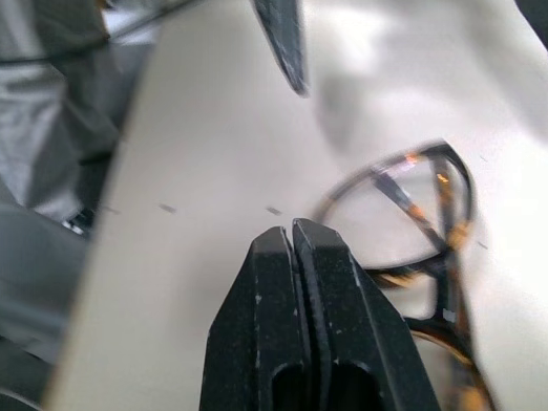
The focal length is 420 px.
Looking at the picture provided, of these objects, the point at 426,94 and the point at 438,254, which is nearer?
the point at 438,254

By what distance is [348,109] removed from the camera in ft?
0.58

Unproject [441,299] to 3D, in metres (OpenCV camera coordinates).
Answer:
(0.046, 0.026, 0.114)

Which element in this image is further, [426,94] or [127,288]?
[426,94]

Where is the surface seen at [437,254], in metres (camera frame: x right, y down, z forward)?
(0.049, 0.015, 0.126)

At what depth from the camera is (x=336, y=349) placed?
0.194 feet

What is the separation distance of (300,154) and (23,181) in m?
0.89

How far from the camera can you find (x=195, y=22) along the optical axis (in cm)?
23.2

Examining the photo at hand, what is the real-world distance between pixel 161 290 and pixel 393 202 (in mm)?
81

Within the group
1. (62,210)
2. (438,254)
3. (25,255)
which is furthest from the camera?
(62,210)

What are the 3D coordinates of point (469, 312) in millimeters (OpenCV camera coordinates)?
(53, 29, 114)

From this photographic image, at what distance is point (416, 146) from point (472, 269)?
5.6 cm

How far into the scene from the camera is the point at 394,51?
0.21 metres

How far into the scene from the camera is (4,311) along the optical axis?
10.15 inches

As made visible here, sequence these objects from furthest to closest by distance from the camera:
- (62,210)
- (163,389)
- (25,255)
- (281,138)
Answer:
(62,210)
(25,255)
(281,138)
(163,389)

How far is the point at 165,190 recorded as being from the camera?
0.14 meters

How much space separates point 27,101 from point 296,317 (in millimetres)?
892

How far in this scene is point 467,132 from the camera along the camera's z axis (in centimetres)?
16.8

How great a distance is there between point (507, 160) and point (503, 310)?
0.214 ft

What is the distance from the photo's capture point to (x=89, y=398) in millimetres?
96

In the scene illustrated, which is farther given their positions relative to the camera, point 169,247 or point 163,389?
point 169,247

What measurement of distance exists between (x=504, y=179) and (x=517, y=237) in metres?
0.03

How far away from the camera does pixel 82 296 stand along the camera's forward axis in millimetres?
115
